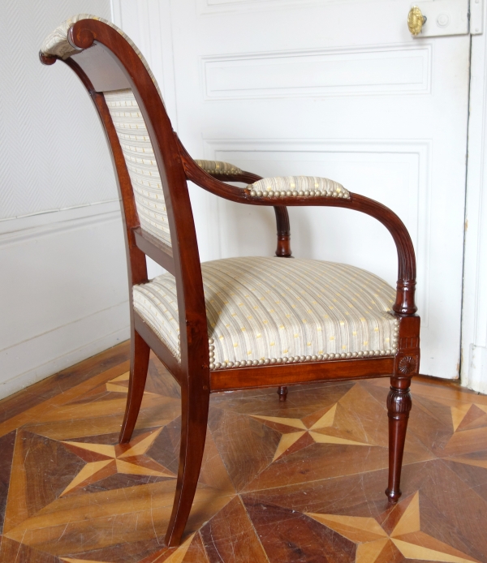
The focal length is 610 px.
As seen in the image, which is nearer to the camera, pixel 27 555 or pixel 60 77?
pixel 27 555

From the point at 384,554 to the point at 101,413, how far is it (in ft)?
3.14

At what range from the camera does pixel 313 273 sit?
54.9 inches

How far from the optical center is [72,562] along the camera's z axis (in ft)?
4.00

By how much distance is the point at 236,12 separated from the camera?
2.04m

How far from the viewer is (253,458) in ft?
5.13

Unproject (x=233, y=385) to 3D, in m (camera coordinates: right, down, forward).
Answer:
(-0.02, 0.20, 1.17)

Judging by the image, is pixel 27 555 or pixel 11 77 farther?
pixel 11 77

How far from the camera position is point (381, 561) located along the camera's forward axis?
119cm

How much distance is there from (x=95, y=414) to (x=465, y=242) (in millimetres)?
1237

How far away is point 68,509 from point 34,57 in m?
1.44

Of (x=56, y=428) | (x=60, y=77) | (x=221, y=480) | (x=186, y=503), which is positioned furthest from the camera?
(x=60, y=77)

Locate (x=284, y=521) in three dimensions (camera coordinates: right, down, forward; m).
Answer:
(0.09, 0.52, 1.32)

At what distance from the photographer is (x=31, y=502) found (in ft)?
4.66

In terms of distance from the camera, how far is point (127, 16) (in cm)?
230

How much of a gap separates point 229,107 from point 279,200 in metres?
1.13

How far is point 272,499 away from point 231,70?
1.42 meters

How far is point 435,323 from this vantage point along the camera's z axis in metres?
1.97

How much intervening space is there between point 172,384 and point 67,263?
61cm

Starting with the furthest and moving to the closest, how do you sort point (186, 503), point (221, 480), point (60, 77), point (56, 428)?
point (60, 77) → point (56, 428) → point (221, 480) → point (186, 503)

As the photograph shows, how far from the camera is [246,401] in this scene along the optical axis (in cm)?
188

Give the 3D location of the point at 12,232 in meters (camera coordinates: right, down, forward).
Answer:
(-0.75, -0.16, 1.98)

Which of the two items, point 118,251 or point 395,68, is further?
point 118,251
